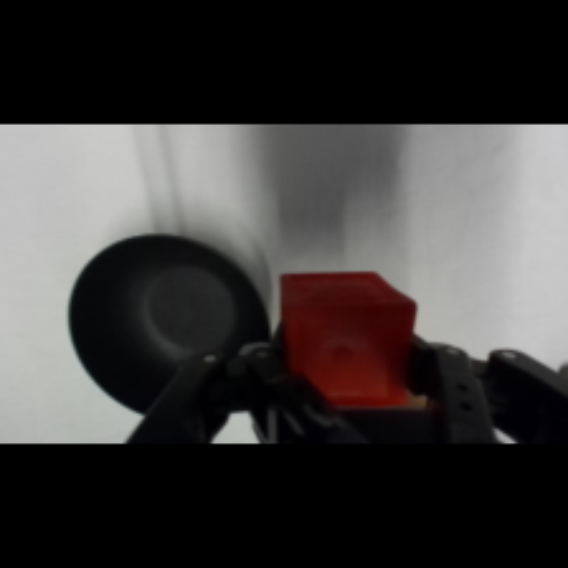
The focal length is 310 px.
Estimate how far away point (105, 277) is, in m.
0.265
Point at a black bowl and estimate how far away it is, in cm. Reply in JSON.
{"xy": [166, 318], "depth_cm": 32.1}
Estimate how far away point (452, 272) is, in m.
0.294
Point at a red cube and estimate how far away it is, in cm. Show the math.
Location: (346, 338)
Endpoints: (285, 339), (409, 339)
Size in the image = 409 − 285 = 124 px
Physical size ≈ 5.2 cm
Depth = focal length × physical size / size in the image = 310 × 5.2 / 124 = 13.0 cm
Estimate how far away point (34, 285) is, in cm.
32.1
